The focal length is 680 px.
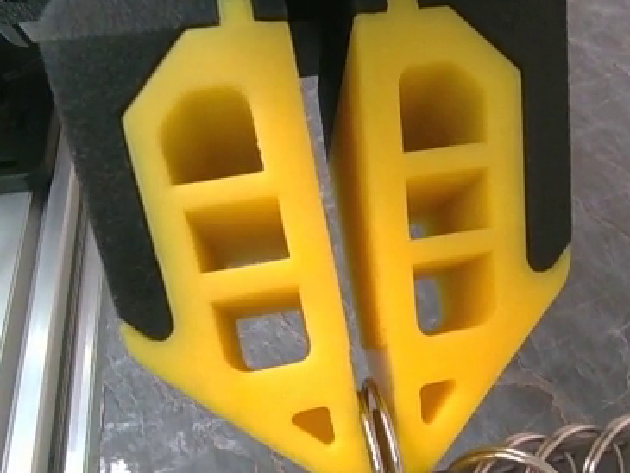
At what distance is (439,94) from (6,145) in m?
0.317

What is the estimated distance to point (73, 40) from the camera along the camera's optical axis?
0.077 meters

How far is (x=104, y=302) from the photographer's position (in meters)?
0.296

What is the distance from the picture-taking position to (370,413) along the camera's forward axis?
3.45 inches

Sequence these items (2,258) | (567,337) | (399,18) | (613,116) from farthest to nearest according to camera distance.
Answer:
(613,116)
(2,258)
(567,337)
(399,18)

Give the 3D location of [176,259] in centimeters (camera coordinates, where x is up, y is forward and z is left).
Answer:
(-0.3, 8.1, 1.6)

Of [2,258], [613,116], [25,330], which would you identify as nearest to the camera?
[25,330]

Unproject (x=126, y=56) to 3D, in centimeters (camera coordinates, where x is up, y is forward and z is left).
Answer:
(1.9, 7.7, 2.0)

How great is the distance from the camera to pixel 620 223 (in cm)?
30.1

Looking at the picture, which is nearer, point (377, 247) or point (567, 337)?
point (377, 247)

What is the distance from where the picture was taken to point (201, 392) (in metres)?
0.084

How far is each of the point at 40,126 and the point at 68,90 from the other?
30.8 cm

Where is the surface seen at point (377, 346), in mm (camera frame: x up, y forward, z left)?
(-15, 90, -8)

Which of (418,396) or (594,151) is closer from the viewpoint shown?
(418,396)

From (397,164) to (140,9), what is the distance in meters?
0.033

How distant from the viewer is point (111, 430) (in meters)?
0.254

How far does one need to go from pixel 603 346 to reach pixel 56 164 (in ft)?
0.900

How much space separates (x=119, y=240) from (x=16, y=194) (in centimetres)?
29.2

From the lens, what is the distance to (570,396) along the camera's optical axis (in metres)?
0.244

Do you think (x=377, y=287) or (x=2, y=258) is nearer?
(x=377, y=287)

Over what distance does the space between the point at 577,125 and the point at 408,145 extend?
0.951 ft

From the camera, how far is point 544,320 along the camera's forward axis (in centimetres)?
26.9

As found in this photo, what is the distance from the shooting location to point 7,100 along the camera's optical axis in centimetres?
37.6
